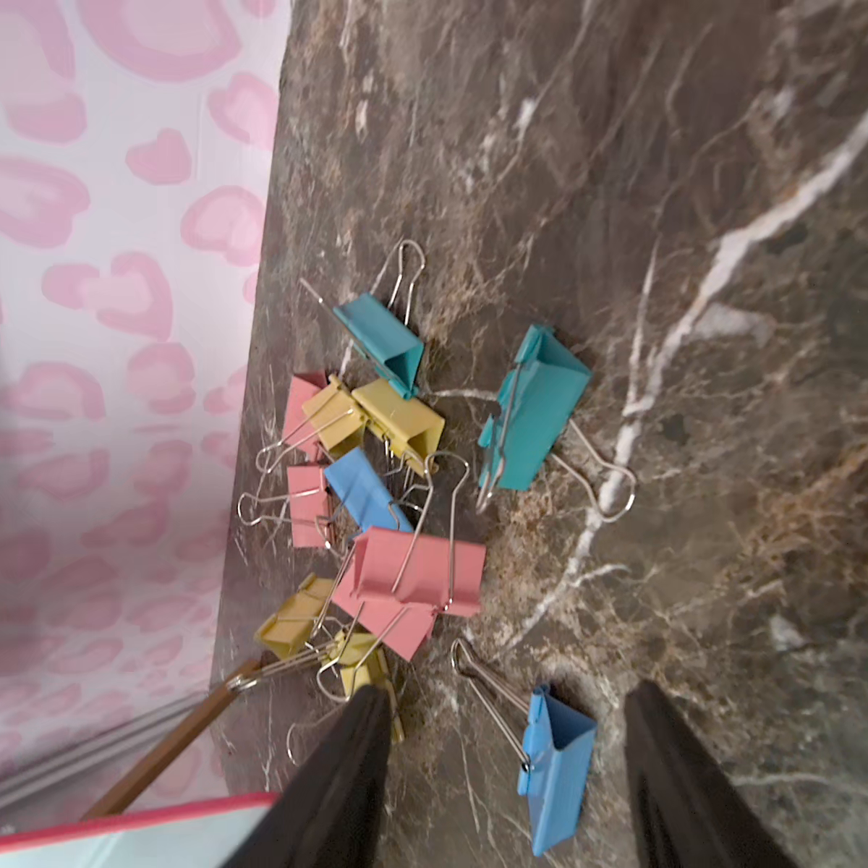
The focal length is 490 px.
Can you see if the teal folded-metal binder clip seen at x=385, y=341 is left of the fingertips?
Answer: yes
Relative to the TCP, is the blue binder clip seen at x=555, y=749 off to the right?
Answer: yes
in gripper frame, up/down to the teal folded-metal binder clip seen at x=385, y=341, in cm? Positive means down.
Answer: -2.6
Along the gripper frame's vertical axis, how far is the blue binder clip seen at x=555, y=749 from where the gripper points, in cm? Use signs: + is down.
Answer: 7.8
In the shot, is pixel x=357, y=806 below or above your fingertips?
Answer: below
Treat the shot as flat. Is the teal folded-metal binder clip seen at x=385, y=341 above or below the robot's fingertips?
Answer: above
